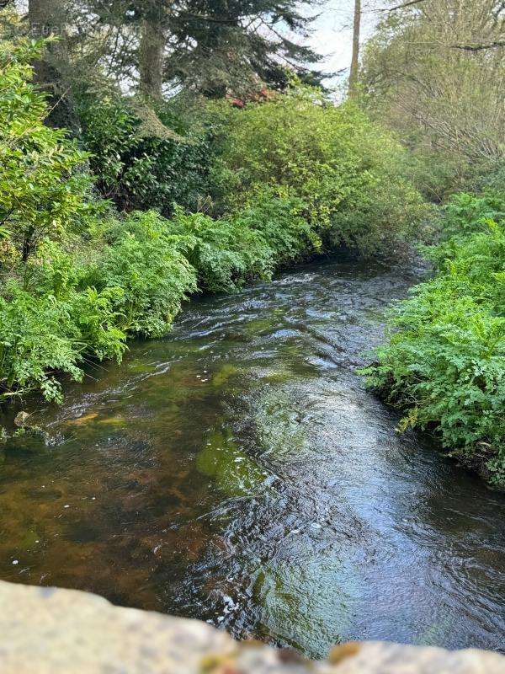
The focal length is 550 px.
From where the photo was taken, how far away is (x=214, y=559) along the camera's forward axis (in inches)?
149

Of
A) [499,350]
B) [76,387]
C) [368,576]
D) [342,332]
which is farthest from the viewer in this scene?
[342,332]

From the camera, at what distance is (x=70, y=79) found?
1220cm

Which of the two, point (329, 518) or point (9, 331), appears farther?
point (9, 331)

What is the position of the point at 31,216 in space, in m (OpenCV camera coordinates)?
(-2.62, -1.43, 6.54)

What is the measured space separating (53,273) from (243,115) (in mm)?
10718

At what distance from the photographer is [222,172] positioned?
596 inches

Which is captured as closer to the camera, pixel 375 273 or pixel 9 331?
pixel 9 331

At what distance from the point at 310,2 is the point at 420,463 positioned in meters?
18.4

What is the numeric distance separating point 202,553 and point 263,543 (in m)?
0.44

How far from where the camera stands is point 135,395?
6633mm

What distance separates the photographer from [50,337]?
6.17 meters

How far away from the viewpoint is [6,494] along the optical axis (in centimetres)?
452

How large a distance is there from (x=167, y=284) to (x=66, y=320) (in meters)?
2.05

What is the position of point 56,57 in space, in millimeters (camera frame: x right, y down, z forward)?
(-4141, -5905, 11672)

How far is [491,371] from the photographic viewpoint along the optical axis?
15.9 ft

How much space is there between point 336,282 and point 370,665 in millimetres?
12916

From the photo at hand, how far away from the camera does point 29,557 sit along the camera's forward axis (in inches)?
148

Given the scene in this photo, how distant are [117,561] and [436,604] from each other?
208 cm

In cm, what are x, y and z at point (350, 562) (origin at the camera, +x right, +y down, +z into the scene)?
(68, 156, 382)

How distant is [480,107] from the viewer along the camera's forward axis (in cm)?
1435

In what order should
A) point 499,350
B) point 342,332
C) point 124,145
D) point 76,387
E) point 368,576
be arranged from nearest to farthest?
1. point 368,576
2. point 499,350
3. point 76,387
4. point 342,332
5. point 124,145

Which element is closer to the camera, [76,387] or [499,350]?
[499,350]
